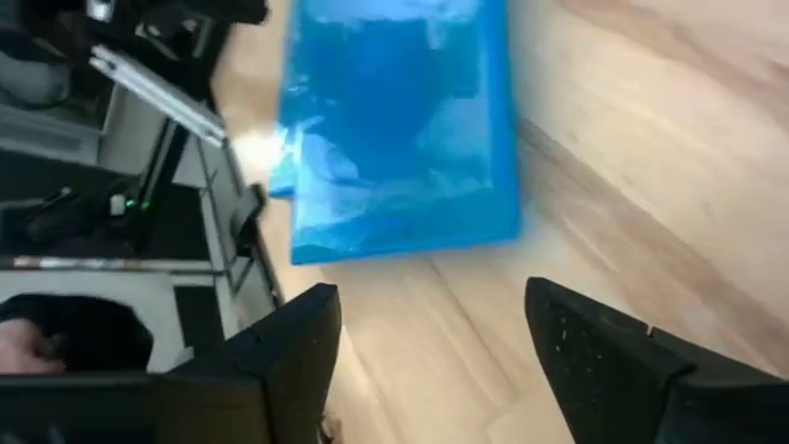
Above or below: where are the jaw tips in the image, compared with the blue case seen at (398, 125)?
In the image, the jaw tips are below the blue case seen at (398, 125).
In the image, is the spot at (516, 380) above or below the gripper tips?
In the image, the spot at (516, 380) is below the gripper tips.
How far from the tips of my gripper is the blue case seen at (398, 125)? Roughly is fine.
9 centimeters in a straight line.
